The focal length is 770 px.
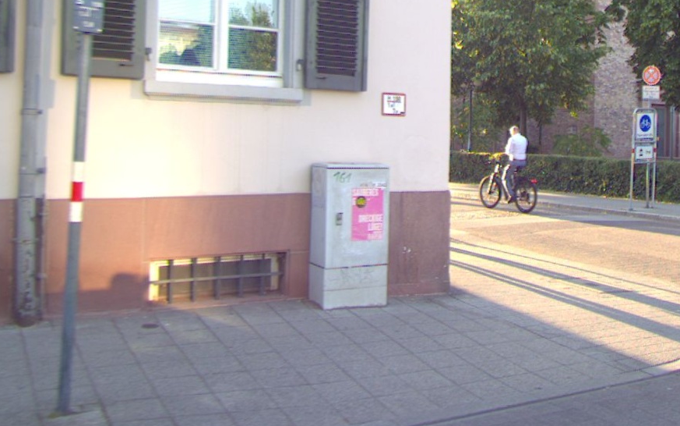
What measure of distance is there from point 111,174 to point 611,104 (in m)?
60.5

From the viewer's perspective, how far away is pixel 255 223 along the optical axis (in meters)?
6.49

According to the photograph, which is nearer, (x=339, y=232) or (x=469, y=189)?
(x=339, y=232)

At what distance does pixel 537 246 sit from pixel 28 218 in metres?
7.01

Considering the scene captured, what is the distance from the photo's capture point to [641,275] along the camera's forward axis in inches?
332

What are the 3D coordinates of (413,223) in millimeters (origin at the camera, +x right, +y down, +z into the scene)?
(684, 86, 7104)

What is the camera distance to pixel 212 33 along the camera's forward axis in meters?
6.40

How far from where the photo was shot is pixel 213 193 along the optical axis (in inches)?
249

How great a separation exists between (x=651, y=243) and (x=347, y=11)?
6450mm

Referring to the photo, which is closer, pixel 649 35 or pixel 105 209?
pixel 105 209

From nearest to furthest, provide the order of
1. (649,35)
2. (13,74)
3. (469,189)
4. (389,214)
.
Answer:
1. (13,74)
2. (389,214)
3. (469,189)
4. (649,35)

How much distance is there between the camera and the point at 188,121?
6.23m

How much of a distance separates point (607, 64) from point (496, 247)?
55.4 m

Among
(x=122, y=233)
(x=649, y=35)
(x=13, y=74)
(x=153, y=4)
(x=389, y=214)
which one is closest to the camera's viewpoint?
(x=13, y=74)

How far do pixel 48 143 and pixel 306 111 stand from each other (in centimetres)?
200

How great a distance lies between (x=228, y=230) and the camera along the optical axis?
21.0 feet

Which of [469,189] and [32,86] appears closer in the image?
[32,86]

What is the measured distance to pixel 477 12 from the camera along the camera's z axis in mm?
23754

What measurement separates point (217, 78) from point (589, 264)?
5.09 meters

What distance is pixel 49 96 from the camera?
18.9ft

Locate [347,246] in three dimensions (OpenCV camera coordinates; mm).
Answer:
(71, 259, 6568)

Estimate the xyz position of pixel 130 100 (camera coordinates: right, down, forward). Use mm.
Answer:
(-1581, -836, 6008)

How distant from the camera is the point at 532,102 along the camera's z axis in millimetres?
25115
